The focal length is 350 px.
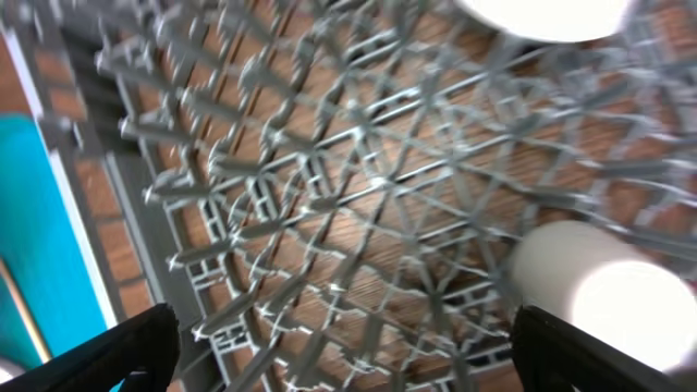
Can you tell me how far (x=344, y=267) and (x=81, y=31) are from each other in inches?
12.46

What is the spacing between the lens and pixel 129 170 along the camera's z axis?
30.7 centimetres

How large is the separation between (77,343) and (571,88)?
52.8 cm

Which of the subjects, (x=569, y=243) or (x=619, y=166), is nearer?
(x=569, y=243)

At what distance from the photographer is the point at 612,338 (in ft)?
0.575

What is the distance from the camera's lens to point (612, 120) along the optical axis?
0.267 metres

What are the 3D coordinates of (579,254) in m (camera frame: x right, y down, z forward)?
(0.133, 0.034, 0.198)

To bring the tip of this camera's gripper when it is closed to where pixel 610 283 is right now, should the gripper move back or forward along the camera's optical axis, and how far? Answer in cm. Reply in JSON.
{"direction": "forward", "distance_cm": 8.0}

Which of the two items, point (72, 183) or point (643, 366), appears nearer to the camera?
point (643, 366)

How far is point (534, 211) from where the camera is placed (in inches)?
11.11

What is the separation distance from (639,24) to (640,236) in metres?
0.158

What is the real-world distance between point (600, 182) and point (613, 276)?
0.130 meters

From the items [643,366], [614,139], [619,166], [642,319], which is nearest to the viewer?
[643,366]

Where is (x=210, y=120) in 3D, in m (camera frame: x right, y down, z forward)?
(-0.129, -0.071, 0.337)

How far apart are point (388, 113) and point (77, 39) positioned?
28.3 centimetres

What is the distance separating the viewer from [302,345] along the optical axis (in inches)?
12.80

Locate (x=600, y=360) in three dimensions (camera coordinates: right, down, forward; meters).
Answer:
(0.047, 0.031, 0.064)

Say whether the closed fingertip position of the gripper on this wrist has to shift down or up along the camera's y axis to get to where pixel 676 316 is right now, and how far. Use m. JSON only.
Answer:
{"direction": "down", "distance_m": 0.024}

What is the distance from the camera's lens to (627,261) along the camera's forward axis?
17.5cm

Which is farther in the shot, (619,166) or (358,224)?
(358,224)

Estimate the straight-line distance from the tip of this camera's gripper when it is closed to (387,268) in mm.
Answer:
219

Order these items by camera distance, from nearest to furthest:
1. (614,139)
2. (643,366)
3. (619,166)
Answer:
(643,366) → (619,166) → (614,139)

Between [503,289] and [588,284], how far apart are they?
0.105 metres

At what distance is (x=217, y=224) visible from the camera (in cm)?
32.7

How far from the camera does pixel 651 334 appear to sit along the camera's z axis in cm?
17.1

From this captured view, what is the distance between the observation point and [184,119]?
0.339 metres

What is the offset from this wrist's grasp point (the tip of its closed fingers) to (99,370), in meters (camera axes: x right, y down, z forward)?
(-0.046, -0.002, -0.030)
